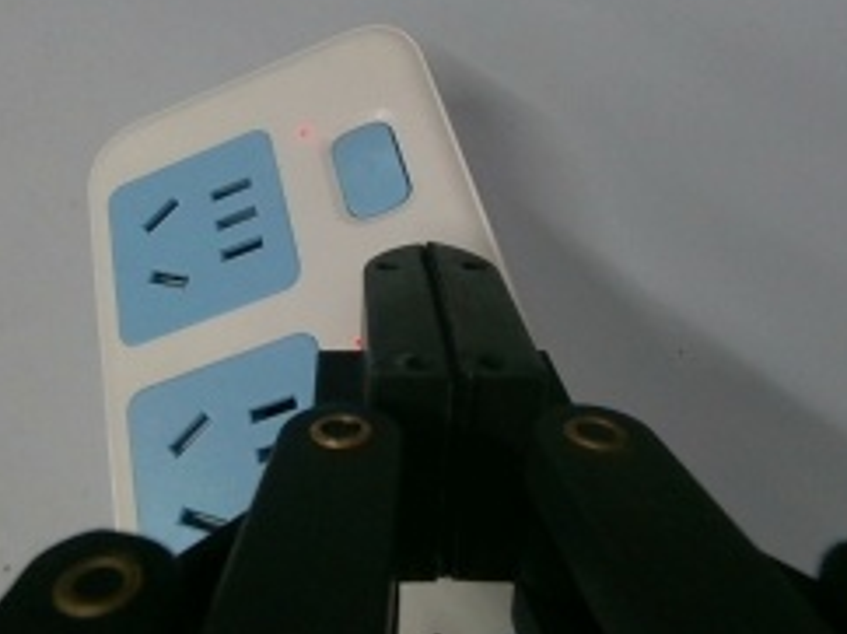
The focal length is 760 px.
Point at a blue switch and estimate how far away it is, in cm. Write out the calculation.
Pixel: (369, 166)
Edge pixels: (336, 180), (404, 161)
Size in pixels = √((404 - 336)² + (180 - 161)²) = 71 px
Physical size ≈ 1.2 cm
Depth = focal length × physical size / size in pixels = 760 × 1.2 / 71 = 12.8 cm
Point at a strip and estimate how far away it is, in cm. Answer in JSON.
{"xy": [201, 306], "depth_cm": 12.9}
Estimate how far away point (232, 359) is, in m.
0.123
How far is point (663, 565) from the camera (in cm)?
5.5
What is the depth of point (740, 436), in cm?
12.1
